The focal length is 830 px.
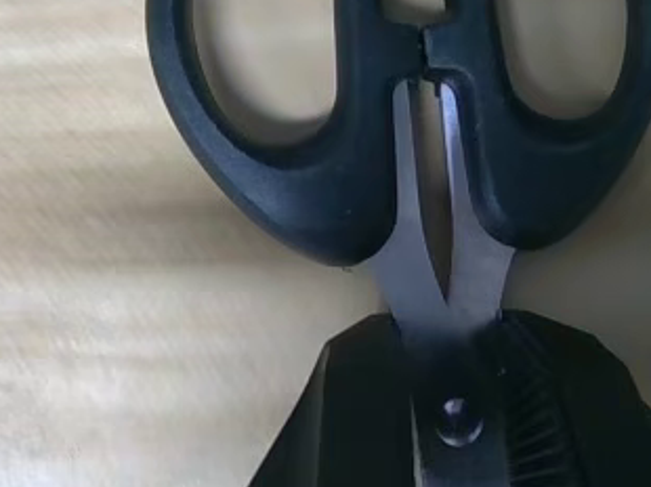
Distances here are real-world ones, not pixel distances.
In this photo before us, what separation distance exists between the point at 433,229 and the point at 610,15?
3.8 centimetres

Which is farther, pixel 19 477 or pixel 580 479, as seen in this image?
pixel 19 477

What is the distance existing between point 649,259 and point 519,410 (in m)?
0.033

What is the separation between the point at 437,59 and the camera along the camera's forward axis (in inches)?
3.89

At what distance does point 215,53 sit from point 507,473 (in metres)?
0.064

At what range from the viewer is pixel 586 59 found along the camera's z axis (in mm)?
108

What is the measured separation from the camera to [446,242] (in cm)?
10.0

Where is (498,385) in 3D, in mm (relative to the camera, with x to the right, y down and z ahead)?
(20, 17, 95)

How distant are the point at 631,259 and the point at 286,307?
0.046m

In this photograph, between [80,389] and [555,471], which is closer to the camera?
[555,471]

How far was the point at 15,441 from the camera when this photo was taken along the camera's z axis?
10.8cm

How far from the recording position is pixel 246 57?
110mm

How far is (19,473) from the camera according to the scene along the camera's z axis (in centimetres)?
10.8

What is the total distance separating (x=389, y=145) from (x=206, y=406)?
4.1cm

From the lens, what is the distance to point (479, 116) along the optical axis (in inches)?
3.85

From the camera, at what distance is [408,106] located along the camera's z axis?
0.100m

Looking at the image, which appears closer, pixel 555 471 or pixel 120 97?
pixel 555 471

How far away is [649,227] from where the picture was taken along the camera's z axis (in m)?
0.107

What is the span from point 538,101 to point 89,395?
0.070 meters

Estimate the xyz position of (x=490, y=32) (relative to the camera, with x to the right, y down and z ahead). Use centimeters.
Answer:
(2.0, -2.5, 10.0)

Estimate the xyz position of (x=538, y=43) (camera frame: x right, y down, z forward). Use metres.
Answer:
(0.028, -0.026, 0.108)
